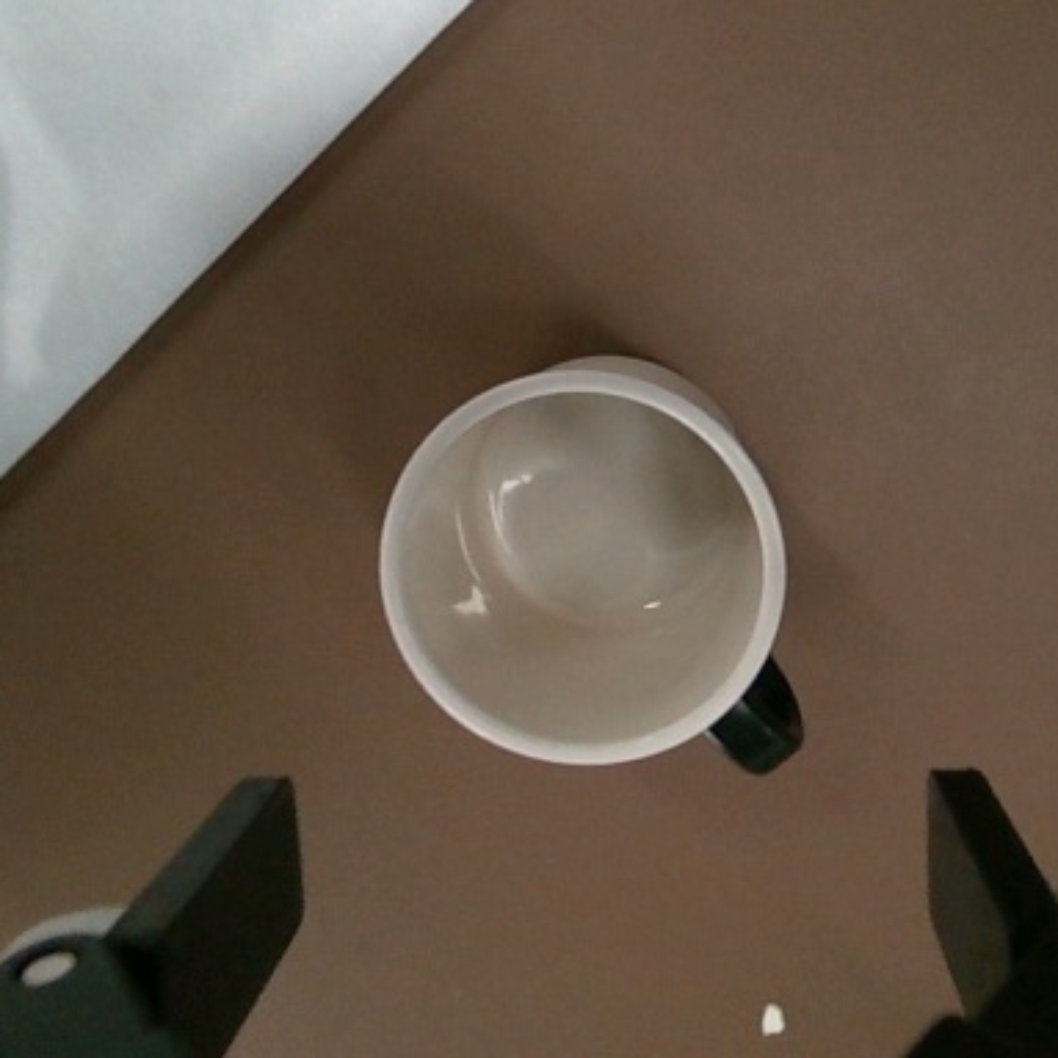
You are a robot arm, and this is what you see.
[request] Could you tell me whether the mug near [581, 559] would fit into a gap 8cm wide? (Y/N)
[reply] N.
